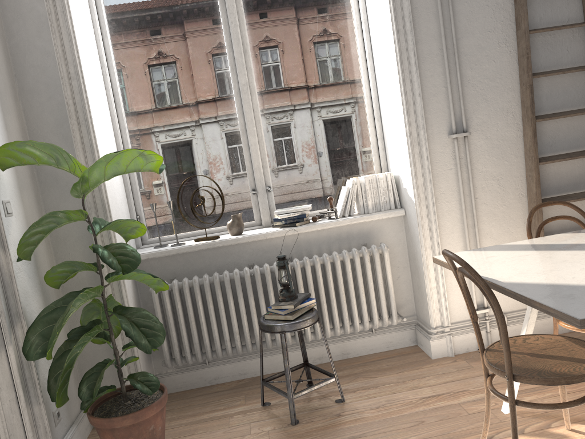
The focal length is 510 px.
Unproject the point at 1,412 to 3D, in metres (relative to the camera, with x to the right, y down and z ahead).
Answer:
(-1.24, 0.80, 2.16)

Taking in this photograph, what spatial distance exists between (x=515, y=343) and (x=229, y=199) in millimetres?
2026

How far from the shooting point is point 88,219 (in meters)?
2.45

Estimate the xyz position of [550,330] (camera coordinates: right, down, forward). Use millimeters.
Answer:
(1656, 685, 3252)

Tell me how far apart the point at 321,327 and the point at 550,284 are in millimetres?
1292

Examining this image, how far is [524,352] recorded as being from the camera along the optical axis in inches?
80.6

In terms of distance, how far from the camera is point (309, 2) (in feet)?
11.2

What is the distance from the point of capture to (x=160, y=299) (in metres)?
3.17

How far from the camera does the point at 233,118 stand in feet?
11.2

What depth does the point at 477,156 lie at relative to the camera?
310 cm

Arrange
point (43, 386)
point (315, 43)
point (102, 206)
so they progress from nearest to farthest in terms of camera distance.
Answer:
point (43, 386) < point (102, 206) < point (315, 43)

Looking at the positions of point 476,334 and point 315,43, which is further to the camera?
point 315,43

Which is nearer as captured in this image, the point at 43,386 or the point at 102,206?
the point at 43,386

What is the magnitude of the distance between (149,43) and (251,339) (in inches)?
80.9

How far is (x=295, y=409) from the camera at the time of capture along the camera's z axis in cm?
265

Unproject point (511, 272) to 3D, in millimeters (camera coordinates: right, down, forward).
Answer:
(874, 194, 2026)

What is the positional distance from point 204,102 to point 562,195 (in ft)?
7.82

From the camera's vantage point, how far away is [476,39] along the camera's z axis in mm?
3032

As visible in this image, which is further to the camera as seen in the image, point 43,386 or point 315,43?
point 315,43

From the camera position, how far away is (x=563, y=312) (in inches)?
59.5

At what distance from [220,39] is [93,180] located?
57.5 inches

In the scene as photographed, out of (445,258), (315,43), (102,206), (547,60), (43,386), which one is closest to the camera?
(445,258)

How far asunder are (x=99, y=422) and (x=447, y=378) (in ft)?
6.13
